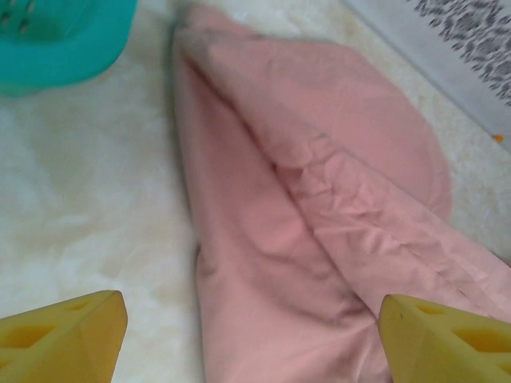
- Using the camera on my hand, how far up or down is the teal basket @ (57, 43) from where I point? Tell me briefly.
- Approximately 72mm up.
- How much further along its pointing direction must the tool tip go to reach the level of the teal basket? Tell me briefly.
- Roughly 45mm ahead of the tips.
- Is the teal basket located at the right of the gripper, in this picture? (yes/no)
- No
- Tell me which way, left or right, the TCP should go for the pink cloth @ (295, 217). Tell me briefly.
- My answer: right.
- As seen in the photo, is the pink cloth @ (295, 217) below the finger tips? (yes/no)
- No.
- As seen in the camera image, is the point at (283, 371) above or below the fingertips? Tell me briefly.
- The point at (283, 371) appears below the fingertips in the camera image.
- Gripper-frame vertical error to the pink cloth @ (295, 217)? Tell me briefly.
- Shift 67mm down.
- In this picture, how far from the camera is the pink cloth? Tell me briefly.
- 275mm.
